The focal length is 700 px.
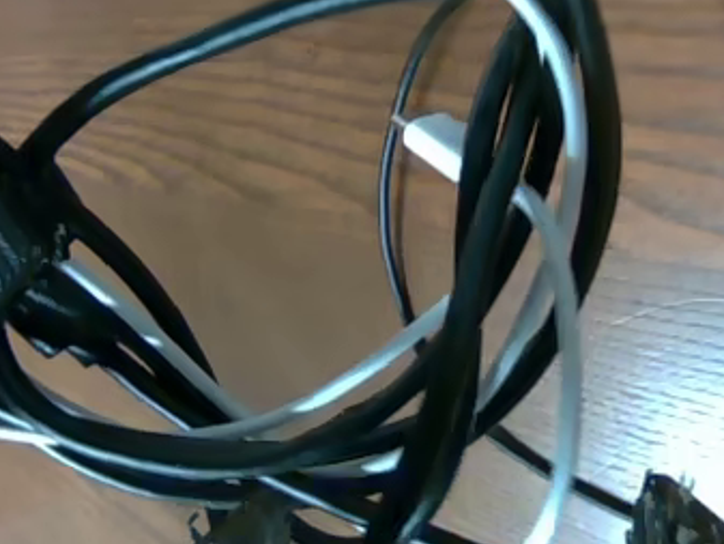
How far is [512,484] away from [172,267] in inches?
9.76

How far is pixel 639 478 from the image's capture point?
246mm

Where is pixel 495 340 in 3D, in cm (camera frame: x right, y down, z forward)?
(5.5, 2.8, 28.1)

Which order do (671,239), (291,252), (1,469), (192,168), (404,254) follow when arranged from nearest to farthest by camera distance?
(671,239)
(404,254)
(291,252)
(192,168)
(1,469)

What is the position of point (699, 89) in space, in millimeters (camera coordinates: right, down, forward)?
(107, -58, 211)

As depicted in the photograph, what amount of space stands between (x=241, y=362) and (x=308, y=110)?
0.497 feet

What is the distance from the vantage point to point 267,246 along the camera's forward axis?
0.370 meters

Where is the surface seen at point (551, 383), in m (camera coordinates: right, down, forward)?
(0.075, 0.044, 0.266)

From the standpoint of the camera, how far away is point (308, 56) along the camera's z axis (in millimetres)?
327

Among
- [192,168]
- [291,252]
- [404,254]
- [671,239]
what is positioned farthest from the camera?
[192,168]

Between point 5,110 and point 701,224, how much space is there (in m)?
0.511

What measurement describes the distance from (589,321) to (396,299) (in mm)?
93

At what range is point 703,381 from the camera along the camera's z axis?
0.224 m

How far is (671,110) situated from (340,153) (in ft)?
0.498

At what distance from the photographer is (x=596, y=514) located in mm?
262

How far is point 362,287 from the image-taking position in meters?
0.328

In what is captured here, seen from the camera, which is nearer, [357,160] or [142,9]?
[357,160]

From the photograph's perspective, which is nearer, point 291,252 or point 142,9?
point 291,252

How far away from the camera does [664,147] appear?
0.222 metres

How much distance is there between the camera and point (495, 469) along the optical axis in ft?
0.959

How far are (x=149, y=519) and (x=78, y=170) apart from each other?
0.249 meters

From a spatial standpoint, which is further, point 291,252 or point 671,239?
point 291,252

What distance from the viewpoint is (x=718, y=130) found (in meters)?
0.209
